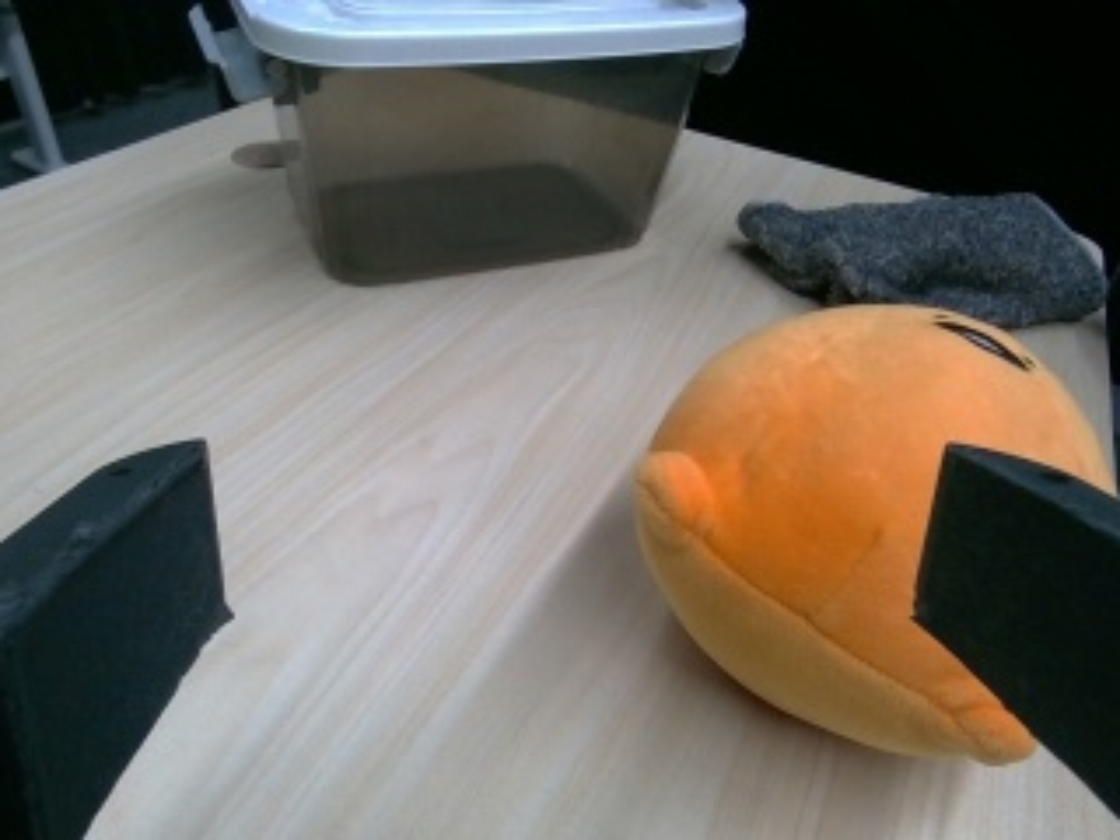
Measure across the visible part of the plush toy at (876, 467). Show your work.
True span ~ 12.1 cm
Endpoints: (803, 719), (923, 310)
Span in the image = sqrt((923 - 803)**2 + (719 - 310)**2) = 426 px
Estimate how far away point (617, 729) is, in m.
0.22
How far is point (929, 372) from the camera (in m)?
0.20
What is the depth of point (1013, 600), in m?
0.08
